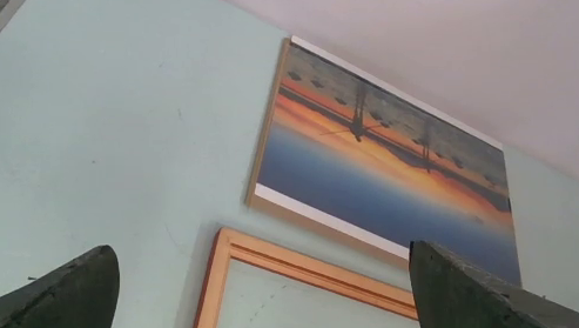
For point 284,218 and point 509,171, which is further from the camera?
point 509,171

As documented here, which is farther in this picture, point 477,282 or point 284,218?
point 284,218

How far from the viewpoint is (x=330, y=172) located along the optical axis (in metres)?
0.630

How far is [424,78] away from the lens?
2.587ft

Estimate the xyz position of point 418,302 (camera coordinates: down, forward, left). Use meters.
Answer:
(0.039, 0.140, -0.036)

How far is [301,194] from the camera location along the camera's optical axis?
0.588 meters

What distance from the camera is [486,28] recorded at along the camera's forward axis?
71.4 centimetres

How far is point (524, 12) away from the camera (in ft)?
2.265

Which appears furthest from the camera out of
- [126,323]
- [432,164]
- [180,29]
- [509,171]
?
[509,171]

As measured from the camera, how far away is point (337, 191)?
0.619 meters

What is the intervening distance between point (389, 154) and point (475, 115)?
0.716 feet

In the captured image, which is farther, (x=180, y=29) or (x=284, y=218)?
(x=180, y=29)

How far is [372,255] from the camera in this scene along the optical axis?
0.593 metres

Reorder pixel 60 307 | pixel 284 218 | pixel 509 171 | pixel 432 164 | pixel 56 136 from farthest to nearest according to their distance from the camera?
pixel 509 171 → pixel 432 164 → pixel 284 218 → pixel 56 136 → pixel 60 307

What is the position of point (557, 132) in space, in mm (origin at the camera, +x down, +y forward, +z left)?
(-50, 838, -434)

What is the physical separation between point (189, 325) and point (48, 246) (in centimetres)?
14.3

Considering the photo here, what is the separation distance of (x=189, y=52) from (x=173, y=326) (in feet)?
1.135

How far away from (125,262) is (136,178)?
0.093 metres

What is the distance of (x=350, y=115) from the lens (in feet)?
2.326

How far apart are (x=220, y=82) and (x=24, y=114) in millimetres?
233

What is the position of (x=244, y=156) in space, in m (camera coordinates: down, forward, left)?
(-0.008, 0.586, 0.052)

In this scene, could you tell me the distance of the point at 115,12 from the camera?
2.027ft

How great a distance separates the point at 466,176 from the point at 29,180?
58.4 cm
